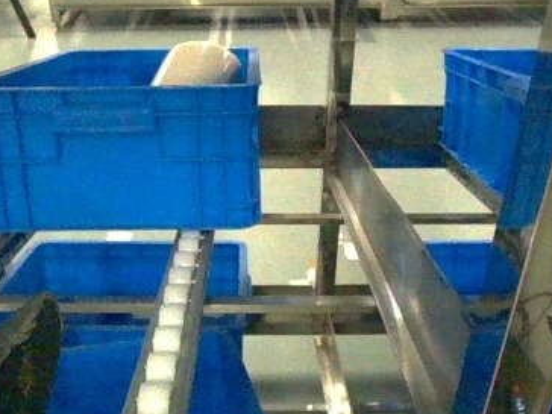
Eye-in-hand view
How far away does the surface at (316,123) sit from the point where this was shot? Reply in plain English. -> In camera coordinates, the surface at (316,123) has a depth of 1.063 m.
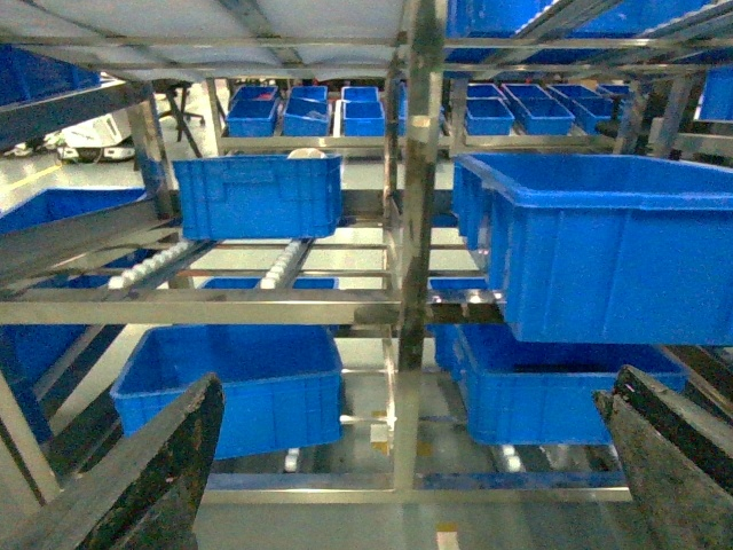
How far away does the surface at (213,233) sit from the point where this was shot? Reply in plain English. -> In camera coordinates, the surface at (213,233) has a depth of 0.945 m.
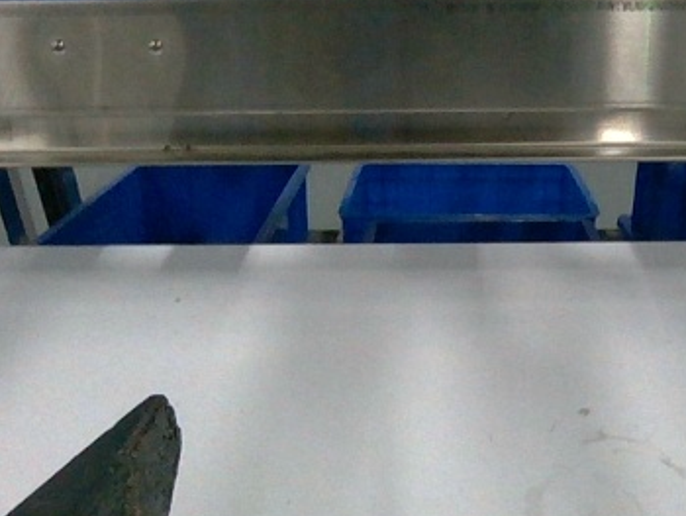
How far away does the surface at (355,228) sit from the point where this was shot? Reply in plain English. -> In camera coordinates, the surface at (355,228) has a depth of 1.247 m.
